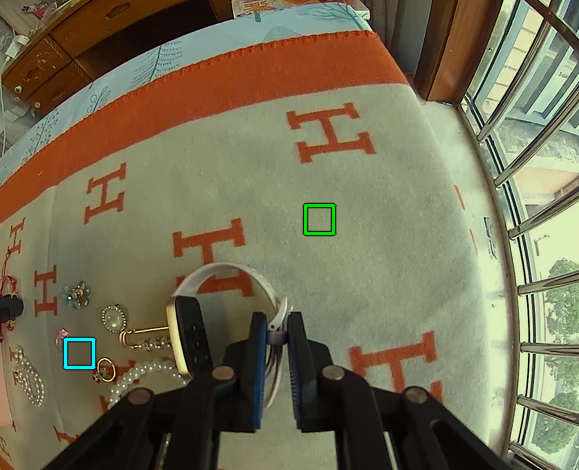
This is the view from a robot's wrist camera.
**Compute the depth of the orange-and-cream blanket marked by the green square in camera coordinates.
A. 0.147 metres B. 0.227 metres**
A

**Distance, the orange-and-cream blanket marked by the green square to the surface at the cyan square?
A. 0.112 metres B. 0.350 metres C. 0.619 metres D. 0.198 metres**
D

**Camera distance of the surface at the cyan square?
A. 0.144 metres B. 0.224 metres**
A

